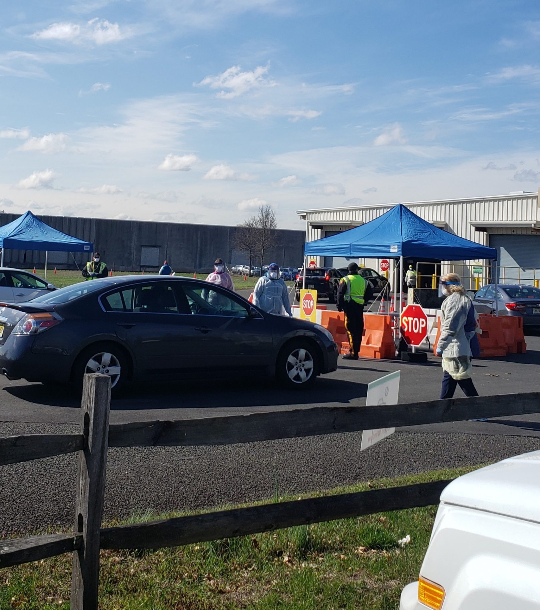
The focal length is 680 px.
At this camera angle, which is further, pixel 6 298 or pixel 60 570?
pixel 6 298

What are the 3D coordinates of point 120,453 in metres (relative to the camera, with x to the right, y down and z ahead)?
(-1.40, 1.39, 6.37)

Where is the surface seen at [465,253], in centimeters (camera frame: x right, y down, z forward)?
(465, -122, 1623)

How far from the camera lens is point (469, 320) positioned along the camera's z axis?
8.48 metres

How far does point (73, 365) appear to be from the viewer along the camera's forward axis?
8.48 meters

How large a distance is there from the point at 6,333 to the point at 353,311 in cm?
693

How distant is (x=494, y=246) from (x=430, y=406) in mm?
32480

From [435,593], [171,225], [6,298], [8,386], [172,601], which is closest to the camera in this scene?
[435,593]

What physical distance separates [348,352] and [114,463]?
9241 millimetres

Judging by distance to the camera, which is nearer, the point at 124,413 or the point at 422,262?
the point at 124,413

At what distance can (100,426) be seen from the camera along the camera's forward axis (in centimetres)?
303

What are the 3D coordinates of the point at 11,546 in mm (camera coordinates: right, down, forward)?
(-1104, 1031, 2914)

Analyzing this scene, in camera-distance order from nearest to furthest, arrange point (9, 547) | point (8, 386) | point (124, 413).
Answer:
point (9, 547), point (124, 413), point (8, 386)

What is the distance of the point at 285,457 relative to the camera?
6.50 metres

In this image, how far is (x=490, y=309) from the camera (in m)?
18.1

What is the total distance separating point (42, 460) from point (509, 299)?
55.9 feet

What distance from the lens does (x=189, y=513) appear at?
188 inches

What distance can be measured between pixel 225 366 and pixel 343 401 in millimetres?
1688

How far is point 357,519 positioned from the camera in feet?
15.9

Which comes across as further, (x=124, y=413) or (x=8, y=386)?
(x=8, y=386)

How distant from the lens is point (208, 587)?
146 inches

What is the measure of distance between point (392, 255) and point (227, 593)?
12439 millimetres

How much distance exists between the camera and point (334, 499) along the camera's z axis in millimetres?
3715
